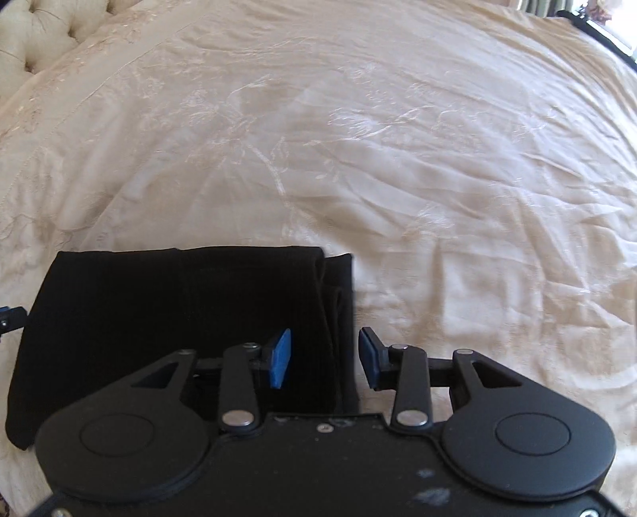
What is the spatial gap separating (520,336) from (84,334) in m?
0.313

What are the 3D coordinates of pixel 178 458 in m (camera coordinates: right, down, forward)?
(-0.027, 0.036, 0.040)

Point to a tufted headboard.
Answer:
[47, 28]

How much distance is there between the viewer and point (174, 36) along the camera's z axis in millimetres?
379

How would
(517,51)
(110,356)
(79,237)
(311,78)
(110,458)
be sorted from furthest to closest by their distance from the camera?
1. (517,51)
2. (311,78)
3. (79,237)
4. (110,356)
5. (110,458)

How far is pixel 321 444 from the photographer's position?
50mm

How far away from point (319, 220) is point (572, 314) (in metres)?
0.232

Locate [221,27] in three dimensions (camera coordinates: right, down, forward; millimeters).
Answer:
(-206, -460, 418)

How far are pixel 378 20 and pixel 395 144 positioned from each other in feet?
1.421

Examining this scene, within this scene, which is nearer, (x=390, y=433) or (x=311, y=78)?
(x=390, y=433)

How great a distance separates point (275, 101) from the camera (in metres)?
0.295

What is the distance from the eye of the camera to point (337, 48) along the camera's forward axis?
0.369m

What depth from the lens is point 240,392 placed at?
0.065 metres

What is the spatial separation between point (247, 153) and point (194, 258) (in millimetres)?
134

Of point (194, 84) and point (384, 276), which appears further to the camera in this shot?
point (194, 84)

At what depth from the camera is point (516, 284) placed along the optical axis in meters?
0.197

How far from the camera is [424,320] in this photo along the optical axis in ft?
0.619

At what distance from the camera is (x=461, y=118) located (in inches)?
11.32
